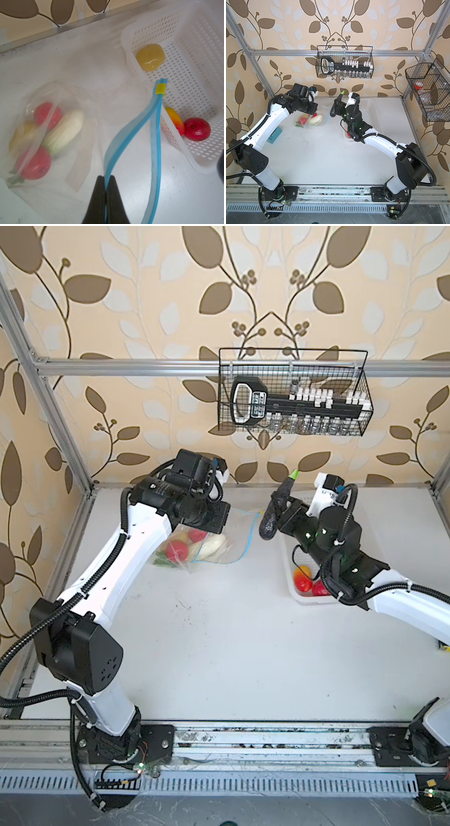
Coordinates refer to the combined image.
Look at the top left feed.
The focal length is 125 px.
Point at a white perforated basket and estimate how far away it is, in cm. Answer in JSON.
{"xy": [218, 58], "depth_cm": 34.3}
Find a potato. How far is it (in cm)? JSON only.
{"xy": [22, 131], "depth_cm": 30.2}
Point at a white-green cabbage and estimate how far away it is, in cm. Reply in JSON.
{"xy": [65, 130], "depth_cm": 29.1}
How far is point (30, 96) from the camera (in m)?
0.344
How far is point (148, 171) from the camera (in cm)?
34.4
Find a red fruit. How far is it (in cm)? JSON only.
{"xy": [196, 129], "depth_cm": 31.9}
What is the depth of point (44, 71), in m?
0.360
